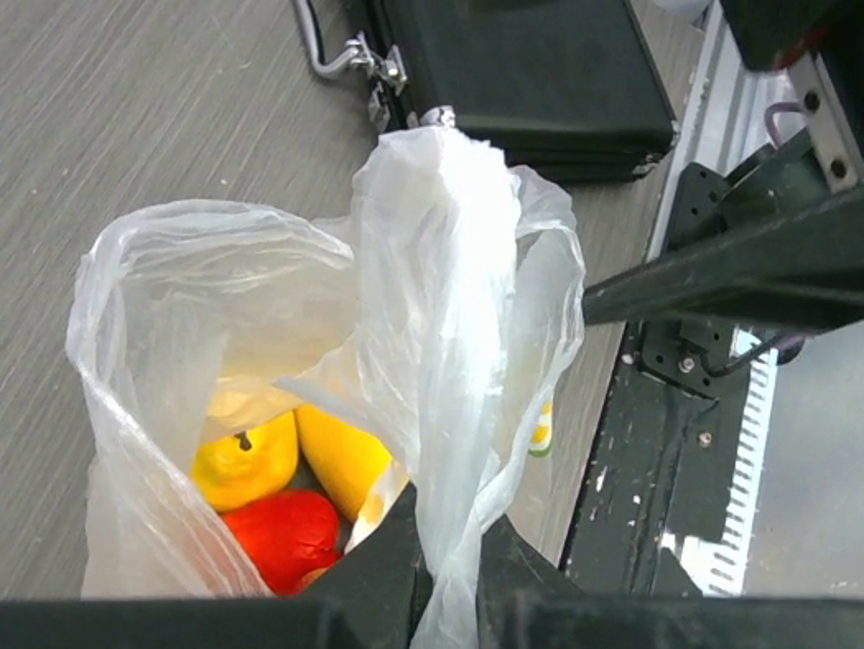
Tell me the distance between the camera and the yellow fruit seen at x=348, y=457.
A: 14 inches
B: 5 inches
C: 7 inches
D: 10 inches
A
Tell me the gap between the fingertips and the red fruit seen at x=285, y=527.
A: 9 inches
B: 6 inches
A
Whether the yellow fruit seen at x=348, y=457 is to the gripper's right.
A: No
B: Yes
A
